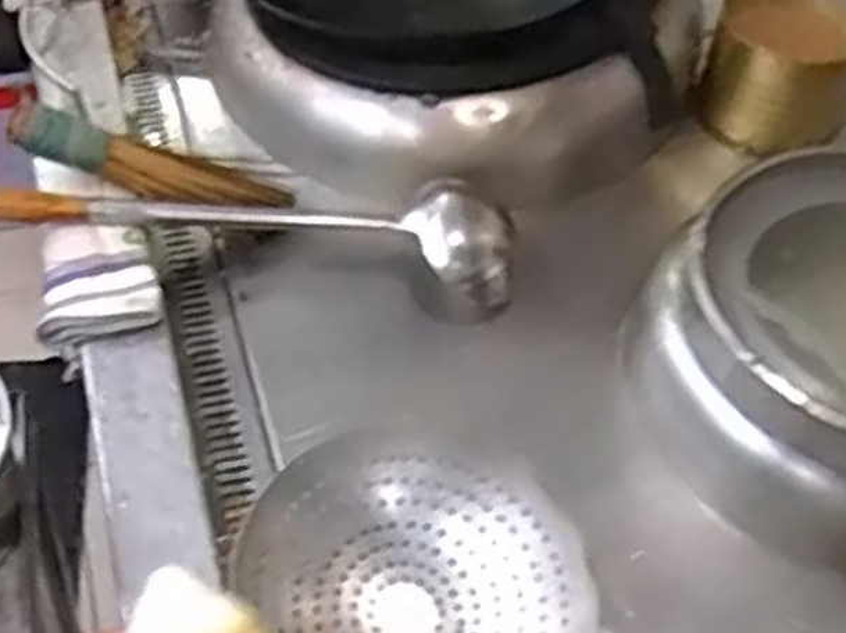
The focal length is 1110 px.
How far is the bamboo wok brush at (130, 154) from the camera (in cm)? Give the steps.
Edges: (13, 110), (293, 206)
Physical size across the view ≈ 29.1 cm
Size in pixels = √((293 - 13)² + (206 - 110)²) = 296 px
Distance from the camera = focal length × physical size / size in pixels = 1110 × 29.1 / 296 = 109.1 cm
